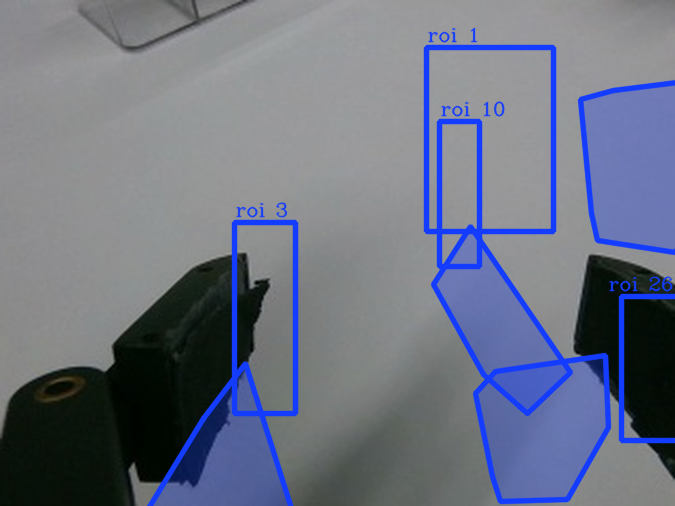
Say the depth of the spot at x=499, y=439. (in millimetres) The spot at x=499, y=439 sits about 145mm away.
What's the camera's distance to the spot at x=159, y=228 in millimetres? The camera is 191mm from the spot at x=159, y=228.
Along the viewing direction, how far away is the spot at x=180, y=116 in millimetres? The spot at x=180, y=116 sits about 227mm away.
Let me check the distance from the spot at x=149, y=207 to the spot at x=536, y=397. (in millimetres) Straight line: 168mm.
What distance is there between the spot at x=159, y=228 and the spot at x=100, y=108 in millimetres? I get 83mm.
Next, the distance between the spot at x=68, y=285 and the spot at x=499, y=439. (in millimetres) Best guess: 162mm.
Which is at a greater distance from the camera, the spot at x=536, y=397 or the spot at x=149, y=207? It's the spot at x=149, y=207.
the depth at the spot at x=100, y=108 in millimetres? I'd estimate 229mm.
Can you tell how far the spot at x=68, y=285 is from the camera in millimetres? 177mm.
